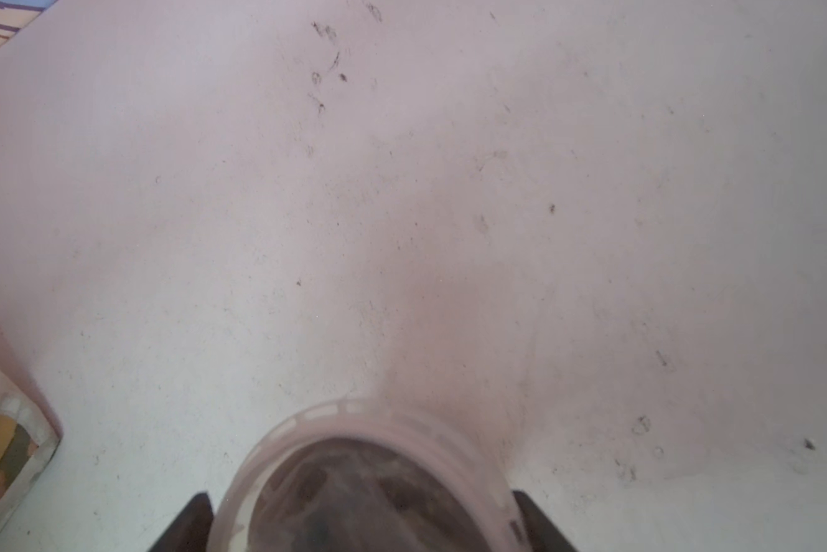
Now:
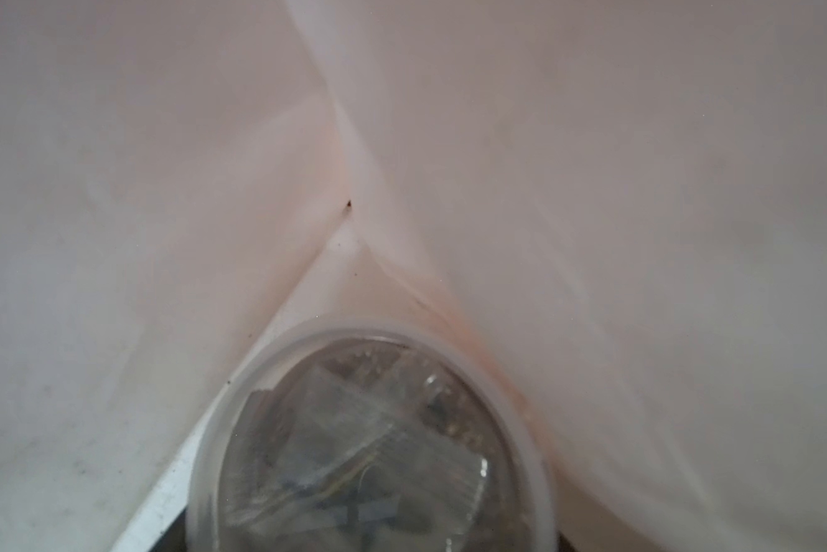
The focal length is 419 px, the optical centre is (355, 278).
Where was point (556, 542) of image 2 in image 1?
on the gripper
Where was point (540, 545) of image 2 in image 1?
on the gripper
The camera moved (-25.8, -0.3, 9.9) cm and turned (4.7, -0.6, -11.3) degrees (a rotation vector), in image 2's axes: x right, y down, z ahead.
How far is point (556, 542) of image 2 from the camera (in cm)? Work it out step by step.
In image 1: it moves with the camera, so can't triangulate
Depth ≈ 7.7 cm
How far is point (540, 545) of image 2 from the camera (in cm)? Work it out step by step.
In image 1: it moves with the camera, so can't triangulate
Depth ≈ 7.9 cm
